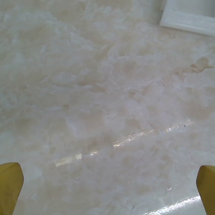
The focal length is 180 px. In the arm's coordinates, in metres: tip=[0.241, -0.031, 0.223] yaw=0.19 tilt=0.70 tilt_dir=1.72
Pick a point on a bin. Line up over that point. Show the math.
Bin: pixel (201, 18)
Going straight down, the gripper lands at: (105, 159)
Gap right in the image ≈ 0.167 m
Gap up in the image ≈ 0.242 m
Image right, in the arm's axes = (cos(yaw), sin(yaw)) = (cos(0.19), sin(0.19)) = (0.982, 0.189)
Image up, in the arm's axes = (-sin(yaw), cos(yaw)) = (-0.189, 0.982)
Move = gap right × image right + gap up × image up = 0.167 × (0.982, 0.189) + 0.242 × (-0.189, 0.982) = (0.118, 0.269) m
Target = tip + move = (0.241, -0.031) + (0.118, 0.269) = (0.359, 0.238) m
Length of the move = √(0.118² + 0.269²) = 0.294 m
Lined up already (within 0.02 m)? 0.294 ≥ 0.02, so no
